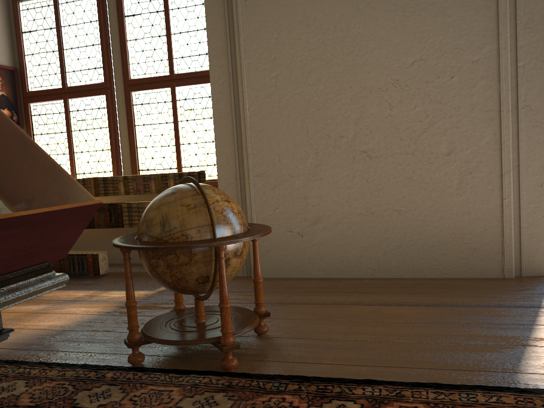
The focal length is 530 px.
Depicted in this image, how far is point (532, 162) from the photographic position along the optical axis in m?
5.99

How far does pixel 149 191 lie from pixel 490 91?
472cm

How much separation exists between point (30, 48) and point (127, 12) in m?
1.87

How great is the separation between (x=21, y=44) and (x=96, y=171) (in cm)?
243

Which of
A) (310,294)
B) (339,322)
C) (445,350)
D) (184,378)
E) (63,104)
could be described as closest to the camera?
(184,378)

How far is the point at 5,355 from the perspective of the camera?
15.1 ft

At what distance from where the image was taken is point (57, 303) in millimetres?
6344

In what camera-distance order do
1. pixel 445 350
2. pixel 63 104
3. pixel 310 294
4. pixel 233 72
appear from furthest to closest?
1. pixel 63 104
2. pixel 233 72
3. pixel 310 294
4. pixel 445 350

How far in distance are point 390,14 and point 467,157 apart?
6.21 feet

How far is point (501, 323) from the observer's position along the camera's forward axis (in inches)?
179

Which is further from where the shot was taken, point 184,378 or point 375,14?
point 375,14

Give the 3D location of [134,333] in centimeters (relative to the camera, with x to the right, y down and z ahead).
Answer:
(-107, 100, 411)

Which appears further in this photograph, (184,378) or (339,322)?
(339,322)

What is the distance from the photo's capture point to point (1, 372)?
4135 mm

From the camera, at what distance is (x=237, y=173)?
7.01 meters

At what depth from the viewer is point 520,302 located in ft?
16.8

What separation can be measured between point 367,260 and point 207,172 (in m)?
2.93

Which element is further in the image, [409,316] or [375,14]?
[375,14]

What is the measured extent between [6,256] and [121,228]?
7278 millimetres

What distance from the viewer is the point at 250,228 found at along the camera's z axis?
14.4 ft

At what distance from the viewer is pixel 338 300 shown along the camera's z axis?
5641mm

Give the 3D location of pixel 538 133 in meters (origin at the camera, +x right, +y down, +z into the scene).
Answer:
(3.00, -0.80, 5.94)

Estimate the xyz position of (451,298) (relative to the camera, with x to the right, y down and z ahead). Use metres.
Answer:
(1.83, 0.97, 5.40)
